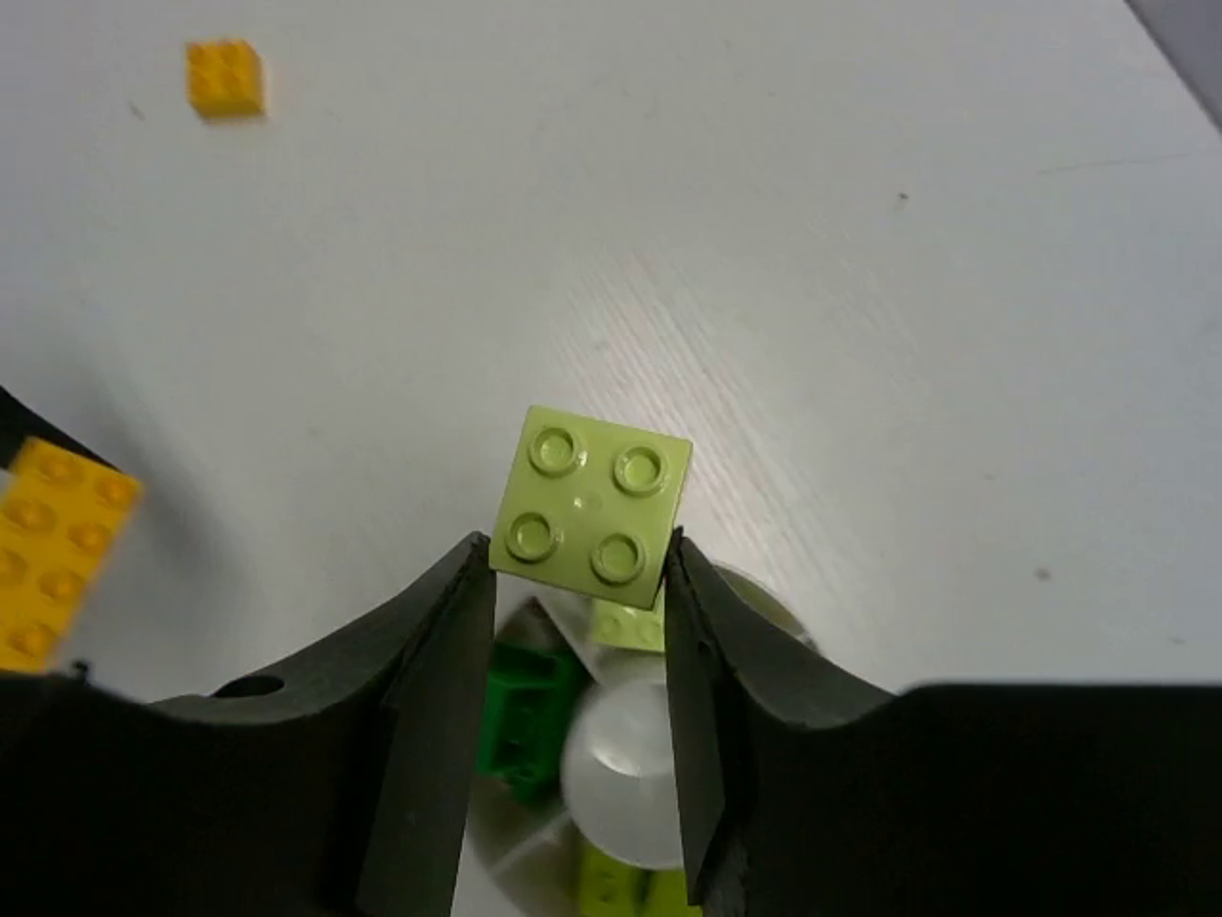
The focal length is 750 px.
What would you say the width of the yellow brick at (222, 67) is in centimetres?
3.6 cm.
